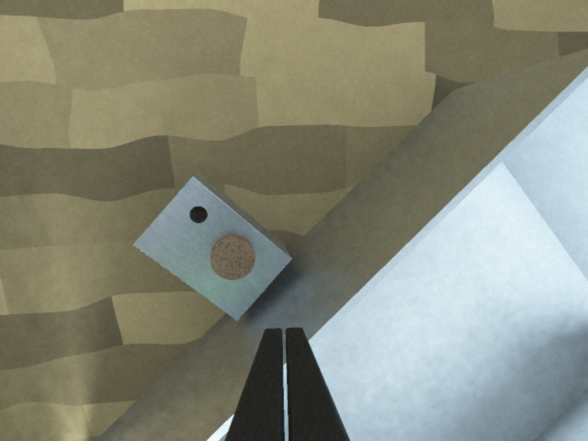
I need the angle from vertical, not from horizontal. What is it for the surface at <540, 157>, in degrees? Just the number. 0
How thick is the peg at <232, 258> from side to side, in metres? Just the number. 0.027
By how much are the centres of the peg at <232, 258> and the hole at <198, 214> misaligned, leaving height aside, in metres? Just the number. 0.033
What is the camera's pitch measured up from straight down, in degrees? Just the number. 14
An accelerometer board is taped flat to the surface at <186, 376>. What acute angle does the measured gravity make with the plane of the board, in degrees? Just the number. 0
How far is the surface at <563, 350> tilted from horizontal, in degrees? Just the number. 0
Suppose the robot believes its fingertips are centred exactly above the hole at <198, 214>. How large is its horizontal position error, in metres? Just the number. 0.047
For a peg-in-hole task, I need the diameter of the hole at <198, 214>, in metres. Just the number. 0.011
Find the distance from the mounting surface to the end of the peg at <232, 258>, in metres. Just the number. 0.007
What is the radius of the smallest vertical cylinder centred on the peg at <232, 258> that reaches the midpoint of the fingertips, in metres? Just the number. 0.017
